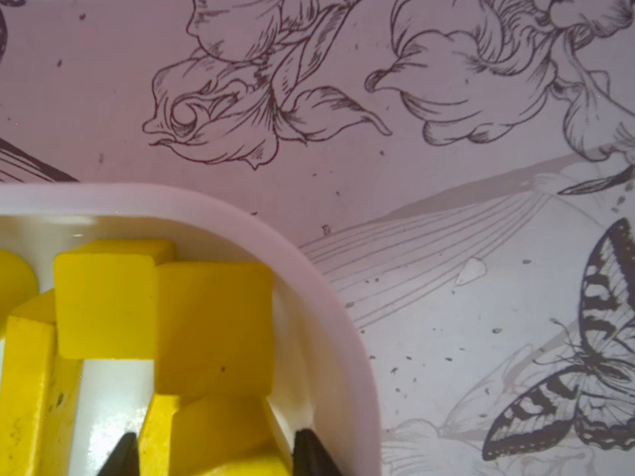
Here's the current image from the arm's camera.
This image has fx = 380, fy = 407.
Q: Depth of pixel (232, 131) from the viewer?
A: 13.2 centimeters
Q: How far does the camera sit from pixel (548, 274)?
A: 16.2 centimeters
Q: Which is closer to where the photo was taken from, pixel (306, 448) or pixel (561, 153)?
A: pixel (306, 448)
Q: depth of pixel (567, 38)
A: 15.2 centimeters
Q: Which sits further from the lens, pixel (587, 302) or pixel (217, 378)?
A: pixel (587, 302)
